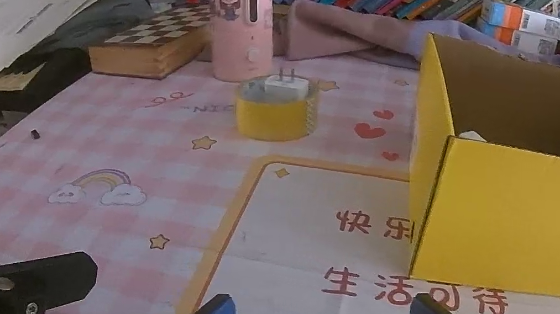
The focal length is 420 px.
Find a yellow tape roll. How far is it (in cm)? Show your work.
Position in the image: (275, 118)
Opposite edges: (235, 106), (317, 106)
Apparent span = 317 - 235 = 82 px
Actual span ≈ 8.3 cm
Depth = focal length * actual span / apparent span = 420 * 8.3 / 82 = 42.5 cm
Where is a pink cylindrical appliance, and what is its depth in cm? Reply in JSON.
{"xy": [241, 21], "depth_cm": 48.0}
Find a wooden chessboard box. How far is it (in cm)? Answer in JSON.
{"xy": [152, 43], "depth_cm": 52.6}
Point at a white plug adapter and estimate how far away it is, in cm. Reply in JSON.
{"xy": [286, 88], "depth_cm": 41.2}
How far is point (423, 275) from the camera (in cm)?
28.5
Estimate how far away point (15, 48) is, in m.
0.567
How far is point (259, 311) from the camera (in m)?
0.262
